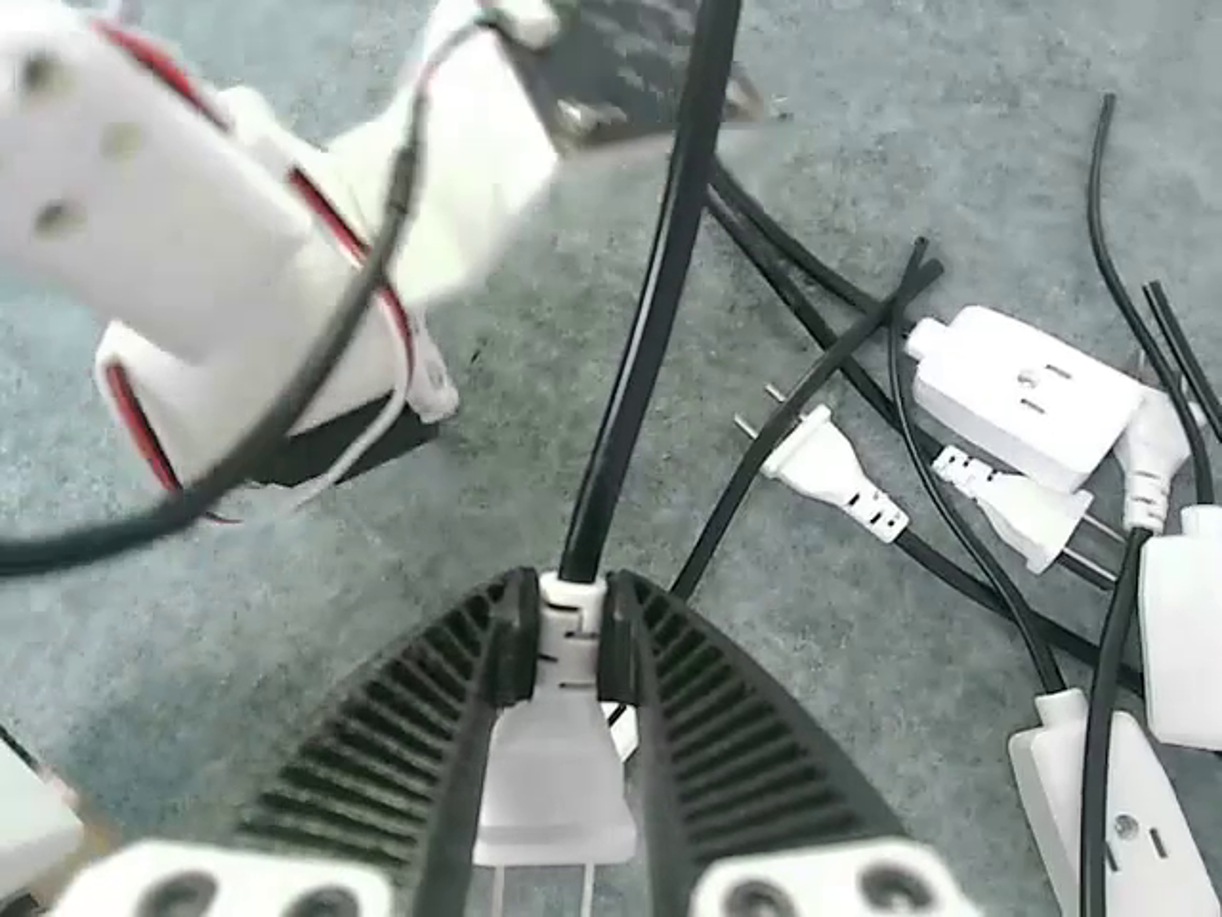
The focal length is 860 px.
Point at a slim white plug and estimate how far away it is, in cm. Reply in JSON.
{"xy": [816, 463], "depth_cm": 23.3}
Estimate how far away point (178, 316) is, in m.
0.123
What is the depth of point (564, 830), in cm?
12.4
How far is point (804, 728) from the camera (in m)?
0.095
